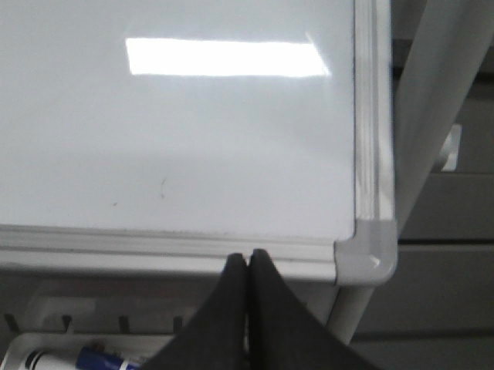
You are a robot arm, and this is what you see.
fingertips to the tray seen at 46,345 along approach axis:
13.8 centimeters
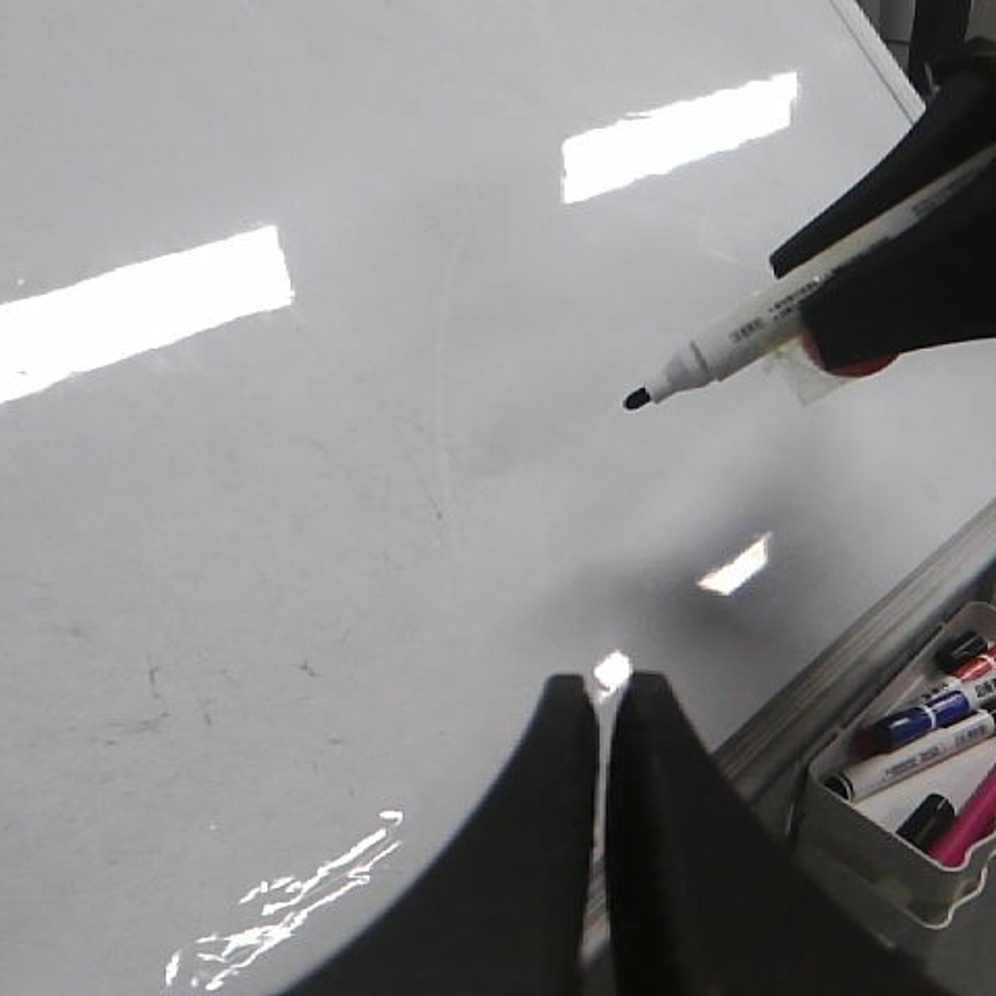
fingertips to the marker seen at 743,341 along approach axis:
16.1 centimeters
